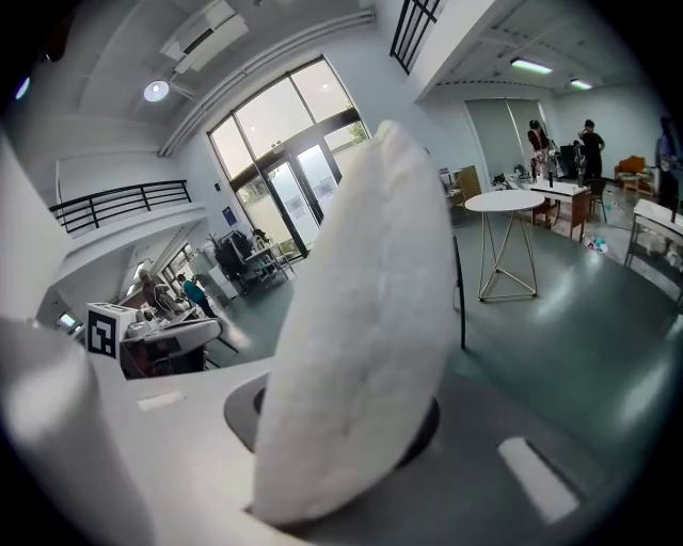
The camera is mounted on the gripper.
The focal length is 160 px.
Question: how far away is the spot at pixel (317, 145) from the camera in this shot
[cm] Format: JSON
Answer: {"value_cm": 309.4}

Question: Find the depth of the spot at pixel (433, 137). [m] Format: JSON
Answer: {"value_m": 2.435}

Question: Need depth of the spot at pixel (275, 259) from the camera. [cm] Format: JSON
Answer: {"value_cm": 339.1}

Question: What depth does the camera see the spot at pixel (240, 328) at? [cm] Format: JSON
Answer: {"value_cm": 234.6}

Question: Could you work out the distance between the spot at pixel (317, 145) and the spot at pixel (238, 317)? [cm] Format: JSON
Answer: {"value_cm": 403.1}

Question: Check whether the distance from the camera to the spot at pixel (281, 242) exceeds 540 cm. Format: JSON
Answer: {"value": false}

